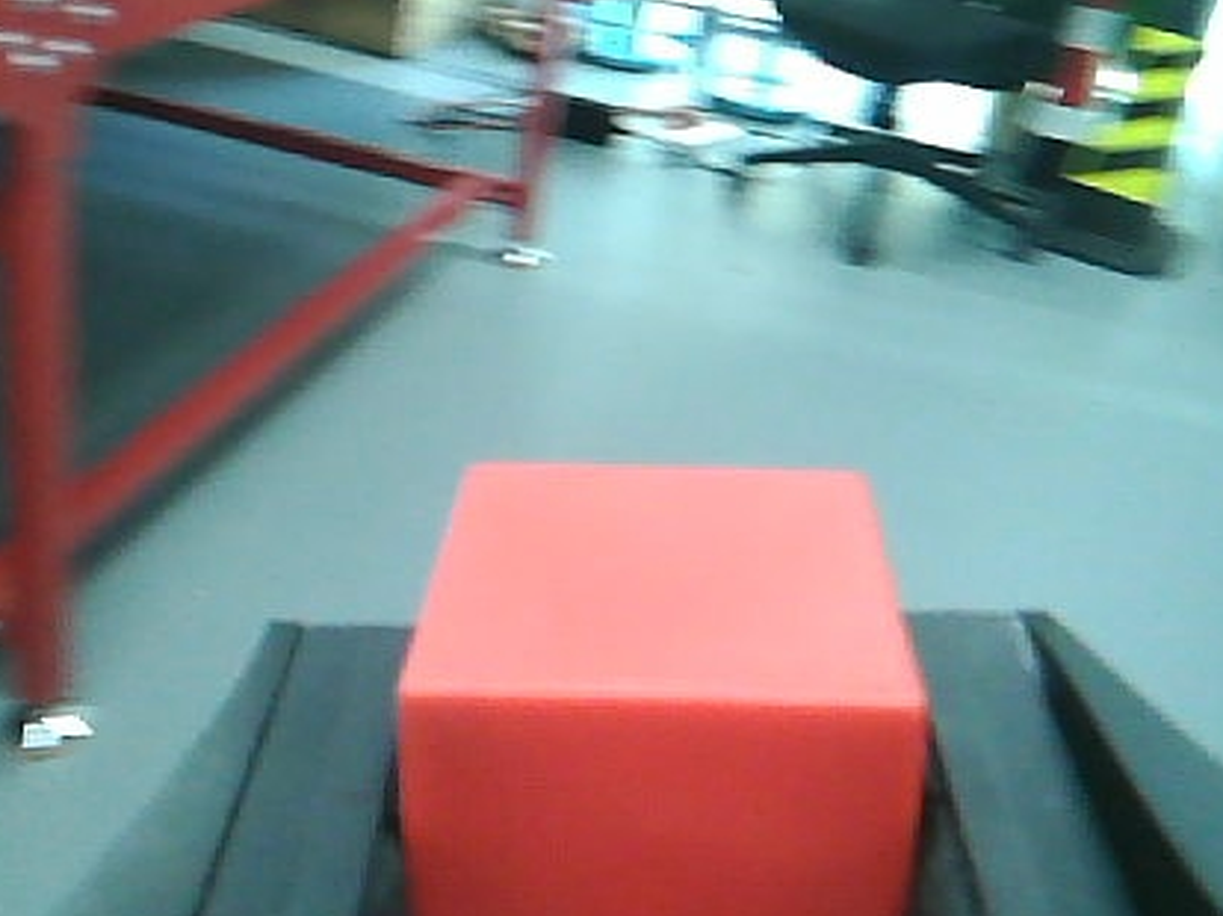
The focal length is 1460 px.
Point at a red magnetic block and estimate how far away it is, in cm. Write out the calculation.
Position in the image: (663, 713)
Edge pixels: (403, 769), (923, 769)
Span in pixels = 923 - 403 = 520 px
Physical span ≈ 3.2 cm
Depth = focal length · physical span / span in pixels = 1460 · 3.2 / 520 = 9.0 cm
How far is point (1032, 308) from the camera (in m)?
3.067
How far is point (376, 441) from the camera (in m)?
2.108
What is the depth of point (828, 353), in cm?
270.8
